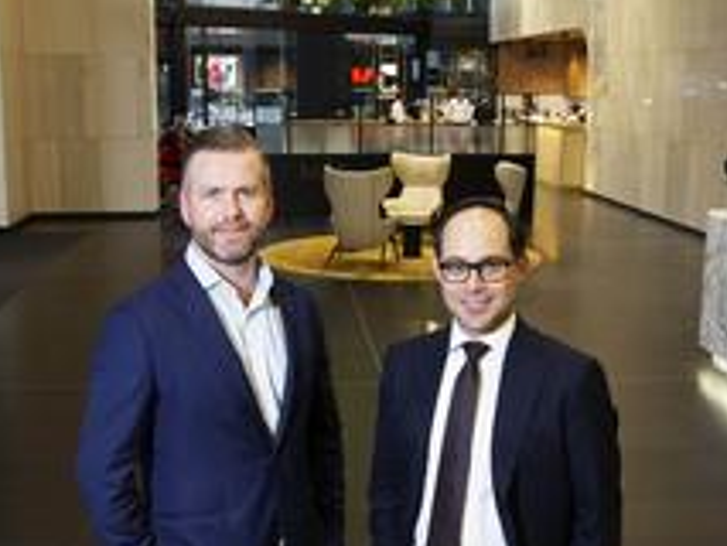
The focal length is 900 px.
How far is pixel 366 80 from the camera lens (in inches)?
863

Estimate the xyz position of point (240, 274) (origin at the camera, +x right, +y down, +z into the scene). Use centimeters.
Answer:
(-25, 0, 181)

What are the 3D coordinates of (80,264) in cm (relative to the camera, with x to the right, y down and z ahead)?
(-298, -12, 933)

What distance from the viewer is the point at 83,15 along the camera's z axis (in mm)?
11491

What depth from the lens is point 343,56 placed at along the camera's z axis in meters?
22.1

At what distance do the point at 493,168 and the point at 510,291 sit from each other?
1007 cm

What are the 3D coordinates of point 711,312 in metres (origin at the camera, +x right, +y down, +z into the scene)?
(2.28, 0.22, 6.15)

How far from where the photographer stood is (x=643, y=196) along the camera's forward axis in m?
12.7

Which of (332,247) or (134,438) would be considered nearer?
(134,438)

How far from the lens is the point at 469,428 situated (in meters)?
1.78

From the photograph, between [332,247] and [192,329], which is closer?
[192,329]

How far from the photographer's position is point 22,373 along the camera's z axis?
19.5 ft

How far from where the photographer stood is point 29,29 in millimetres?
11424

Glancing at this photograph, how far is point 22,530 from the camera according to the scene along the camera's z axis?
3.99 meters

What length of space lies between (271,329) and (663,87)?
1118 centimetres

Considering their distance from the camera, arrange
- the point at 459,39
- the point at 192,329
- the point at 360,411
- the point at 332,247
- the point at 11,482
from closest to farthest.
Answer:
the point at 192,329 < the point at 11,482 < the point at 360,411 < the point at 332,247 < the point at 459,39

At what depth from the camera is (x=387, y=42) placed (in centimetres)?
2199

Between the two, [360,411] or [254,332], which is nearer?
[254,332]

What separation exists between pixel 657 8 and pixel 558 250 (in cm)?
423

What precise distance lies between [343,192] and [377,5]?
8.41m

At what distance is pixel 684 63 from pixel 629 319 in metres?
5.37

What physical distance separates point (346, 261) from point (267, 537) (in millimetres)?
7655

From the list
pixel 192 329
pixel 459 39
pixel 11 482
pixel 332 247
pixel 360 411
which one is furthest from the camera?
pixel 459 39
